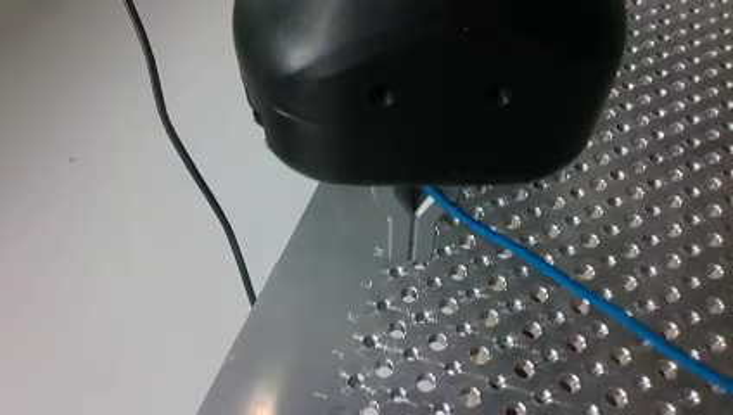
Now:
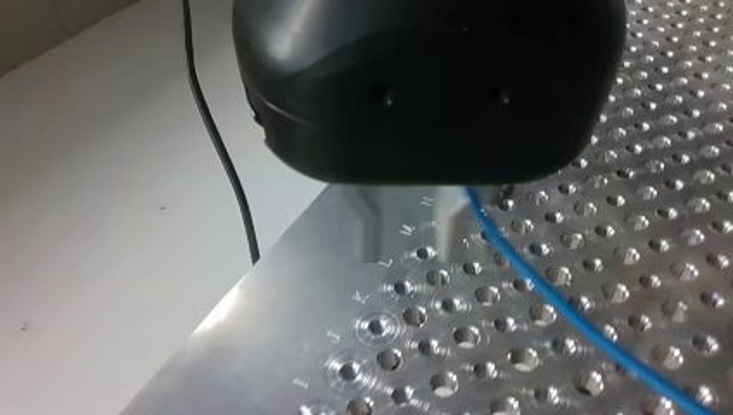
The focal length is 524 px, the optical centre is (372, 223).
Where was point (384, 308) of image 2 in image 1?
[374, 325]
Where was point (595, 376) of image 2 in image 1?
[530, 363]
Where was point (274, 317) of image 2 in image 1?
[286, 341]
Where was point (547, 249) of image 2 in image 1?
[488, 260]
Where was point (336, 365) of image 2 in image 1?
[345, 376]
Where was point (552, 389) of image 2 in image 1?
[502, 377]
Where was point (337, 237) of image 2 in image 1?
[323, 263]
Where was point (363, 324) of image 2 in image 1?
[359, 339]
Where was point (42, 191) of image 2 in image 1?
out of view
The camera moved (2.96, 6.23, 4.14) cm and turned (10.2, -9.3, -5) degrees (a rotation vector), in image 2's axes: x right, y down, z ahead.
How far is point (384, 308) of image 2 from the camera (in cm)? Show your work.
Match in image 1: (374, 325)
Lens distortion: small
With the camera's turn undone = (374, 325) rotated by (-10.2, 9.3, 5) degrees = (449, 432)
Parallax in y = 432 - 308 = 124 px
Pixels from centre = 432 - 223 = 209 px
Depth = (focal length * move down - pixels from centre * move ahead) / parallax = (524 * 6.23 - 209 * 4.14) / 124 = (3264.52 - 865.26) / 124 = 2399.26 / 124 = 19.3 cm
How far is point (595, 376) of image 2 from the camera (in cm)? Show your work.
Match in image 1: (530, 363)
Lens distortion: small
With the camera's turn undone = (530, 363) rotated by (-10.2, 9.3, 5) degrees = (625, 502)
Parallax in y = 502 - 376 = 126 px
Pixels from centre = 502 - 223 = 279 px
Depth = (focal length * move down - pixels from centre * move ahead) / parallax = (524 * 6.23 - 279 * 4.14) / 126 = (3264.52 - 1155.06) / 126 = 2109.46 / 126 = 16.7 cm
